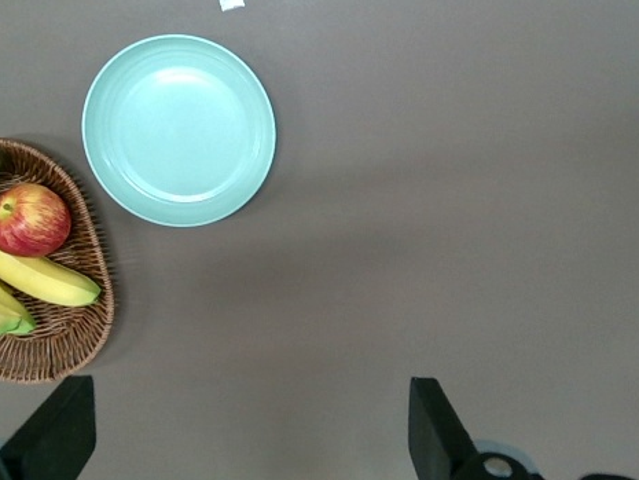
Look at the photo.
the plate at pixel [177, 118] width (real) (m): 0.198
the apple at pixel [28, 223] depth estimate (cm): 51.3
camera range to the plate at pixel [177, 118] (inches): 22.3
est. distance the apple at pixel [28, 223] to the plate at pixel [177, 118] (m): 0.180
